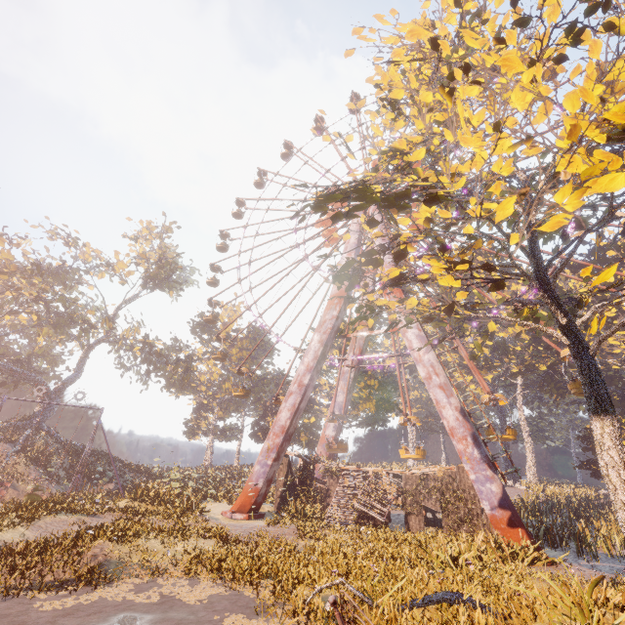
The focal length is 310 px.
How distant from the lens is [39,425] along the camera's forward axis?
33312 mm

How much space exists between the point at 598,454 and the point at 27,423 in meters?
45.1

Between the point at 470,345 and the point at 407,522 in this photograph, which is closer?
the point at 407,522

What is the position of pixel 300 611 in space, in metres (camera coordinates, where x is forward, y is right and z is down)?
(8.14, -0.32, 7.80)

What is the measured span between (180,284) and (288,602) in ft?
144

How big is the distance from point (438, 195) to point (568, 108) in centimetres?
258

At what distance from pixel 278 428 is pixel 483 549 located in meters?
12.8

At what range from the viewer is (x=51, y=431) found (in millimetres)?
33188

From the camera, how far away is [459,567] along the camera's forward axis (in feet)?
31.9

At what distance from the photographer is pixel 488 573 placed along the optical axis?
9.59 metres

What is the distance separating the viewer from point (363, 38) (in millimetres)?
12156

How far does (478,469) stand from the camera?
15117mm

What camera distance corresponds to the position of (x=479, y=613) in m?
6.04

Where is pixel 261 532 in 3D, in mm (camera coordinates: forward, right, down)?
(15359, -2520, 10824)

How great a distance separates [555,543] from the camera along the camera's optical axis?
1636cm

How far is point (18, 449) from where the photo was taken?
27562 millimetres

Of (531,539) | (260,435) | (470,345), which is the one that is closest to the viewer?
(531,539)

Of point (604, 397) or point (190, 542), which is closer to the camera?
point (604, 397)

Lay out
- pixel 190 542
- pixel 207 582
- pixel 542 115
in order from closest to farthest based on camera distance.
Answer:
pixel 542 115 < pixel 207 582 < pixel 190 542

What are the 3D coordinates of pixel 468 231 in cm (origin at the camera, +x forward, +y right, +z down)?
(1000, 498, -258)

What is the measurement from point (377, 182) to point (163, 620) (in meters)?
12.4

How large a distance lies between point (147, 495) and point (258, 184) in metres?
38.8

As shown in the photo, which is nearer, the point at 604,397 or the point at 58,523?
the point at 604,397
